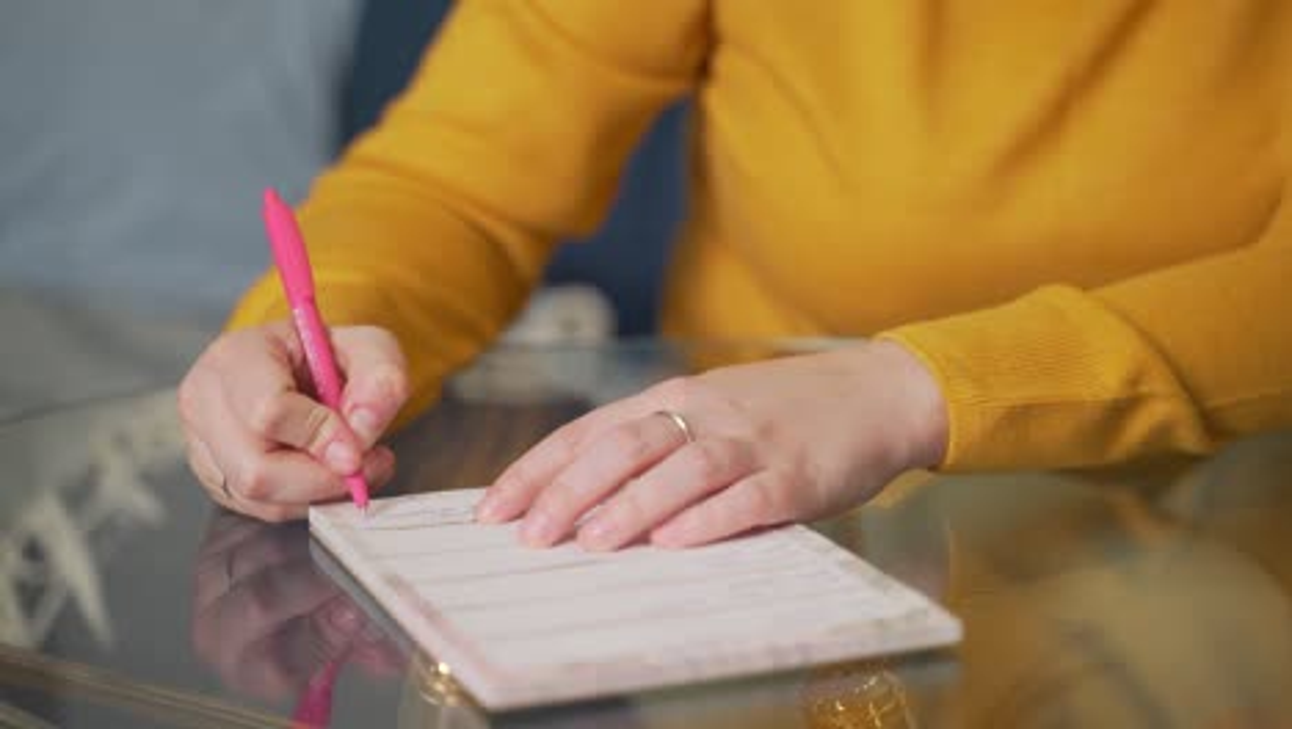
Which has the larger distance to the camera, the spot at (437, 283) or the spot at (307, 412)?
spot at (437, 283)
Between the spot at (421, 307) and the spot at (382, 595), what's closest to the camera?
spot at (382, 595)
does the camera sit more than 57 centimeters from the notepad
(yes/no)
Yes.
